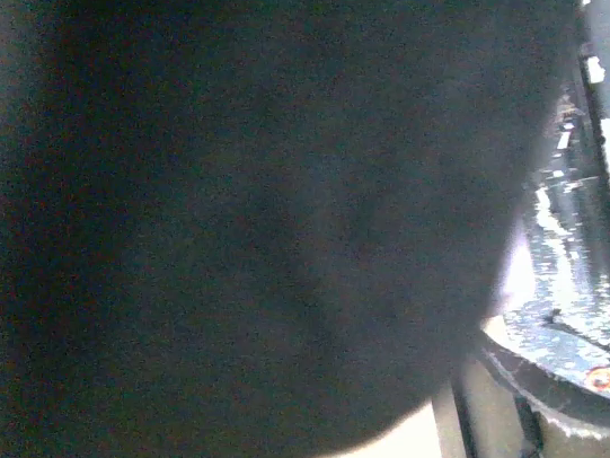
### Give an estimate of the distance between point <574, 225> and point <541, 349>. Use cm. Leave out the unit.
4.6

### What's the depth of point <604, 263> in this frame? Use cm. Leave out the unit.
15.1

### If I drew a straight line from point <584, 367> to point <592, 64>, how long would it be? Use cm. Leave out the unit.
10.3

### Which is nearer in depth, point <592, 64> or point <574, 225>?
point <592, 64>

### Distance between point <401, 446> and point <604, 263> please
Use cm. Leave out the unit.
9.3

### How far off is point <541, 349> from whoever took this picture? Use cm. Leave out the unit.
16.4

